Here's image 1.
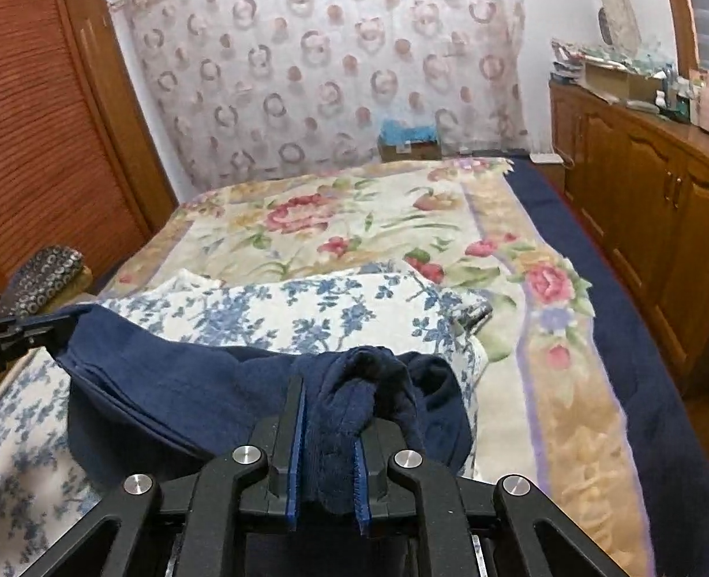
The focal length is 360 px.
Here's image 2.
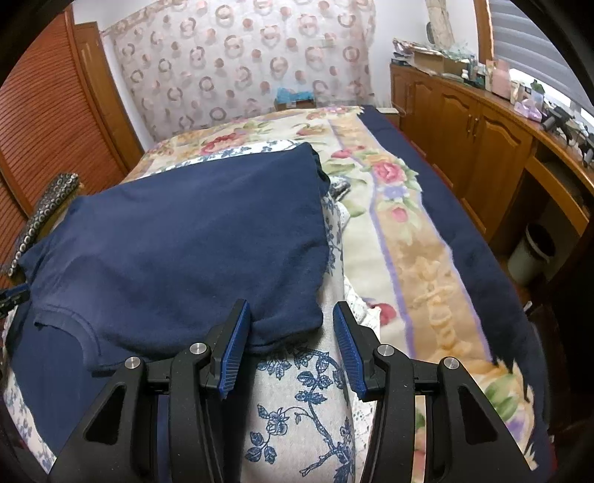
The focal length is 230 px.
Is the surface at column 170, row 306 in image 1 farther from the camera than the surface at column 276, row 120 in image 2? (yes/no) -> no
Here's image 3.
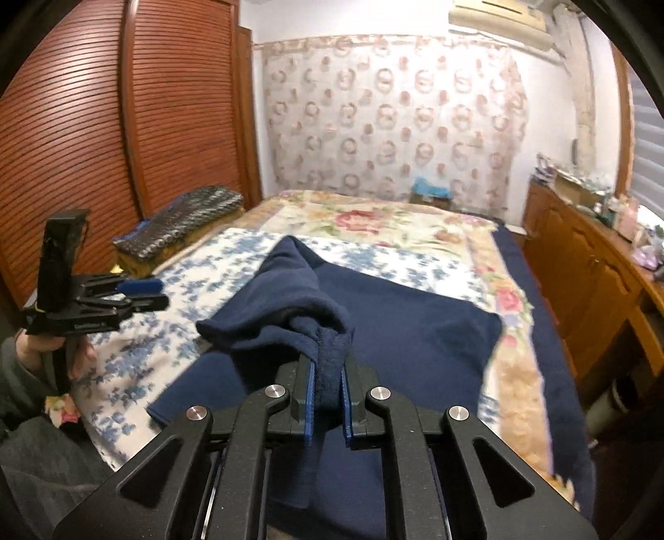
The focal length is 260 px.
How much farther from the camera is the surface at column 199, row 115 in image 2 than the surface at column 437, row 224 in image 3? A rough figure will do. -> 0.52 meters
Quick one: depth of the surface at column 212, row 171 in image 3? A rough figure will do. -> ~1.16 meters
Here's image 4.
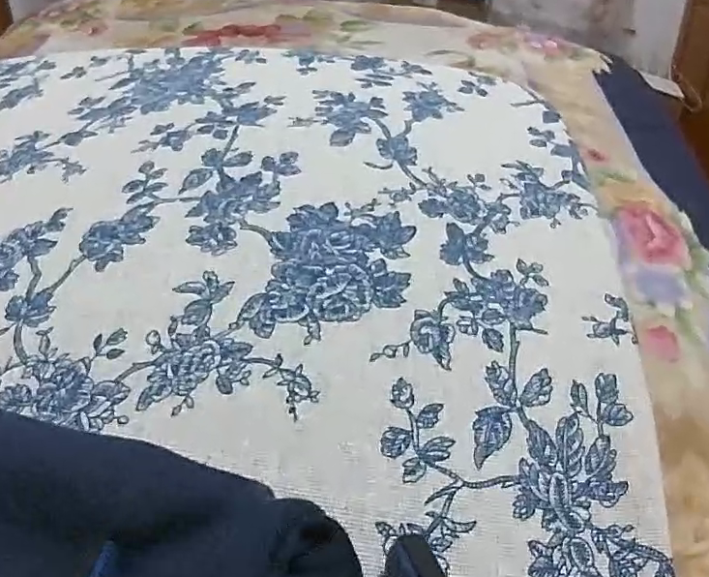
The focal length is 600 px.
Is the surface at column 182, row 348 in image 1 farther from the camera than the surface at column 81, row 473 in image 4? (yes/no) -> yes
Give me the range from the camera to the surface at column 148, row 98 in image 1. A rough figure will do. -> ~1.80 meters
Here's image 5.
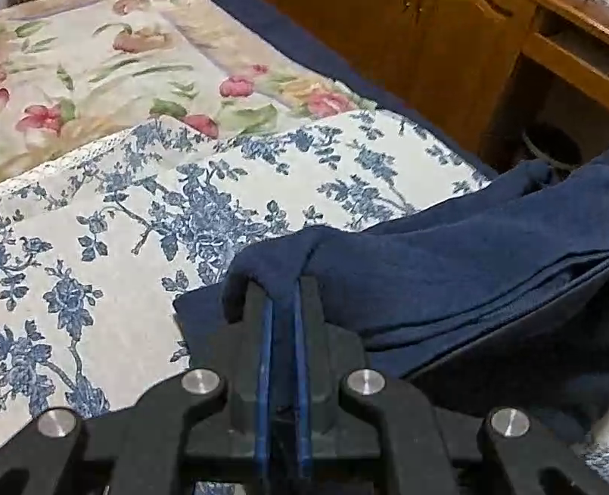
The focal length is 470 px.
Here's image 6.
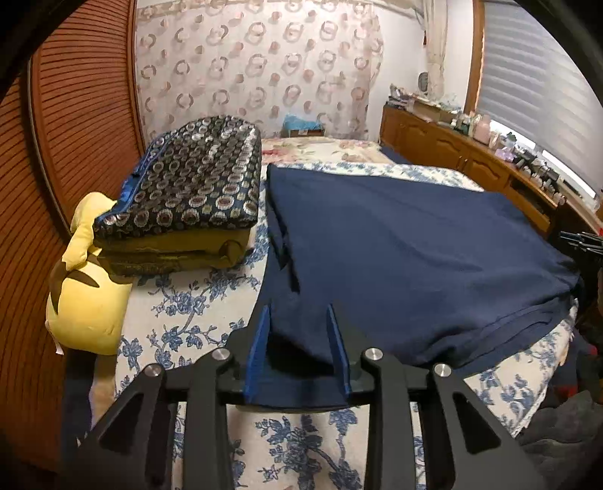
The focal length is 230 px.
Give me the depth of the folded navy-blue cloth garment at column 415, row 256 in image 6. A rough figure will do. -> ~0.23 meters
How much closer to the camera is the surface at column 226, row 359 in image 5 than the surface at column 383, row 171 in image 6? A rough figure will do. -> 0.32 meters
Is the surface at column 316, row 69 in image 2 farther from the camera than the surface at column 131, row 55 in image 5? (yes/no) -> yes
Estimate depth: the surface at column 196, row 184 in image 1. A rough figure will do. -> ~2.20 meters
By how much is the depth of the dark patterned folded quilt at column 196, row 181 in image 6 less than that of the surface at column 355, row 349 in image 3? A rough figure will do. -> 0.05 meters
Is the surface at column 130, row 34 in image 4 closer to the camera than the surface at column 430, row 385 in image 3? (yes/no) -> no
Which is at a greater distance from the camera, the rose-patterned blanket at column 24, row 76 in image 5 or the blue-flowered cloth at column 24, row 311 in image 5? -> the rose-patterned blanket
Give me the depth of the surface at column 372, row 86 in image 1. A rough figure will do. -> ~1.74 meters
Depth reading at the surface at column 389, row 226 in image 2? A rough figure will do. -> ~0.51 meters
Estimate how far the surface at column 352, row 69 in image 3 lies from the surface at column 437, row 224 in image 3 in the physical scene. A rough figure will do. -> ~1.51 meters
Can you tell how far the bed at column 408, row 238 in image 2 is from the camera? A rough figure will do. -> ~0.48 meters
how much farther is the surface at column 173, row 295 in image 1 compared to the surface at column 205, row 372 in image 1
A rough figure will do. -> ~0.24 meters
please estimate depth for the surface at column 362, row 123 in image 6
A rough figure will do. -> ~2.00 meters
